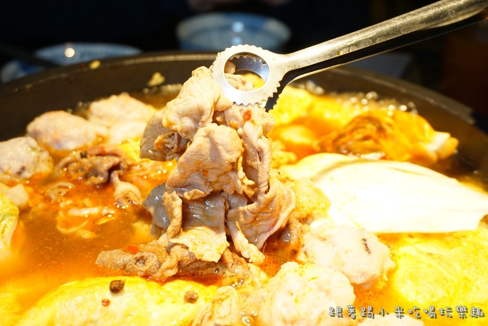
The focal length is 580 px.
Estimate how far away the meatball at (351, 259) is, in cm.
29.0
